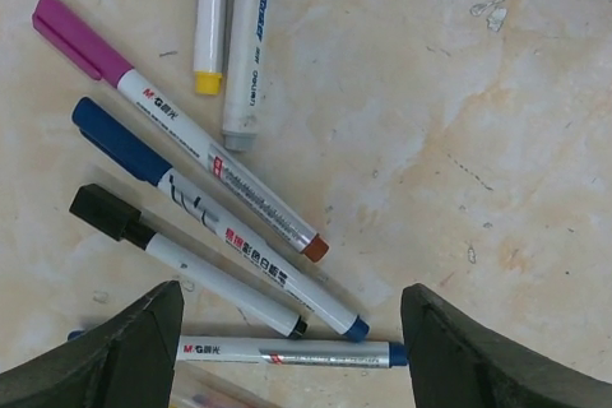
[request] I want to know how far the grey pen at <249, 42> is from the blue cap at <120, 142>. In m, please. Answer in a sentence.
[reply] Measured in 3D, the distance from the grey pen at <249, 42> to the blue cap at <120, 142> is 0.061 metres.
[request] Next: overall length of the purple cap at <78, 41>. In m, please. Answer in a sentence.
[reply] The true length of the purple cap at <78, 41>, not its pixel size, is 0.039 metres.
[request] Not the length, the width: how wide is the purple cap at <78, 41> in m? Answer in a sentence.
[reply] A grasp on the purple cap at <78, 41> requires a jaw opening of about 0.014 metres.
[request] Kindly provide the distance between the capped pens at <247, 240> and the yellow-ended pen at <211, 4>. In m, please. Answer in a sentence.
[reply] A straight line from the capped pens at <247, 240> to the yellow-ended pen at <211, 4> would be 0.085 metres long.
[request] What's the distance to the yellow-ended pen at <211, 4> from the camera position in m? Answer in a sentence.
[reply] From the viewpoint of this photo, the yellow-ended pen at <211, 4> is 0.173 metres away.
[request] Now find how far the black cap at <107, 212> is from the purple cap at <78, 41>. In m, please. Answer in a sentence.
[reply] Going straight from the purple cap at <78, 41> to the black cap at <107, 212> covers 0.063 metres.
